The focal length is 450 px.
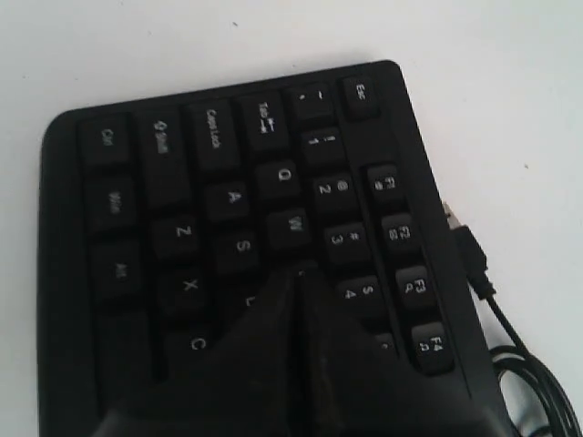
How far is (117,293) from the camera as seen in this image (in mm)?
145

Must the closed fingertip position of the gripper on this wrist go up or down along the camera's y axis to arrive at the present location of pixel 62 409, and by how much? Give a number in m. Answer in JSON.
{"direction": "down", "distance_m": 0.030}

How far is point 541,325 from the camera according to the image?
17.6cm

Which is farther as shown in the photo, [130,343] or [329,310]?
[130,343]

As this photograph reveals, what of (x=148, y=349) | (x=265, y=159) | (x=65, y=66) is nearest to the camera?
(x=148, y=349)

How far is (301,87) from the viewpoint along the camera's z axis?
17.1 centimetres

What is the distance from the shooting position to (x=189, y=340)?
142 mm

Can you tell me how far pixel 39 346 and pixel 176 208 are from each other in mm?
61

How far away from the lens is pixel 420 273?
0.153m

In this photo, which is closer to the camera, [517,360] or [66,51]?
[517,360]

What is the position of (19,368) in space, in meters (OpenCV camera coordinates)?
(-0.092, 0.057, 0.154)

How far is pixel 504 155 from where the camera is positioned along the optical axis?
0.196 metres

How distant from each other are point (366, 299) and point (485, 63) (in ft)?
0.424

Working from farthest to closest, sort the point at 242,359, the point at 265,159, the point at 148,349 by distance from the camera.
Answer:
the point at 265,159, the point at 148,349, the point at 242,359

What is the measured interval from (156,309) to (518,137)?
0.543 feet

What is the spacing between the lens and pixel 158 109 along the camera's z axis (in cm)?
16.4

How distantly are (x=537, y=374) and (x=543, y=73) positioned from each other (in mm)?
133

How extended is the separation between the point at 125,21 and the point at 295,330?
0.529 ft

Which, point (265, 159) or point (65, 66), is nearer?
point (265, 159)

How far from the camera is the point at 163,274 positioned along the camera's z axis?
148 mm

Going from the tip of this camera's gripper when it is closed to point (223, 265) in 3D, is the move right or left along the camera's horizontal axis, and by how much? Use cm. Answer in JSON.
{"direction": "left", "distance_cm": 2.4}

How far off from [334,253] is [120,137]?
3.39 inches

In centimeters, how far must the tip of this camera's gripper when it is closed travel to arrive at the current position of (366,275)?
4.2

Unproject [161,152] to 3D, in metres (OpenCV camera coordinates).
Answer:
(-0.046, -0.017, 0.159)

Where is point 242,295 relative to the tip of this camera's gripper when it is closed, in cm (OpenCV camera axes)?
(-1.7, -0.3, 2.7)

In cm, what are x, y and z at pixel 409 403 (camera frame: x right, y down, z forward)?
(1.5, 2.6, 5.7)

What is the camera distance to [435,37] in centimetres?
20.8
